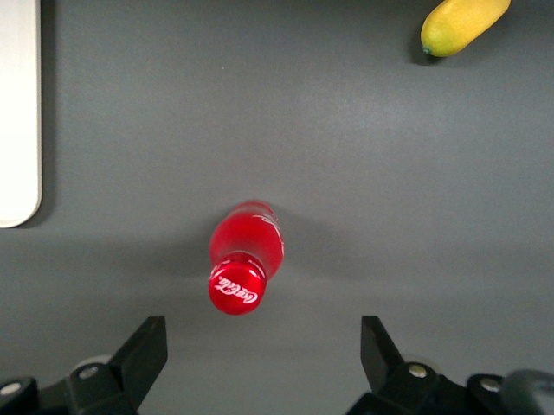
**Question:** In 3D, how far are the fingertips from the bottle located at (245, 256), in cm? Round it.
**Answer:** 3 centimetres.

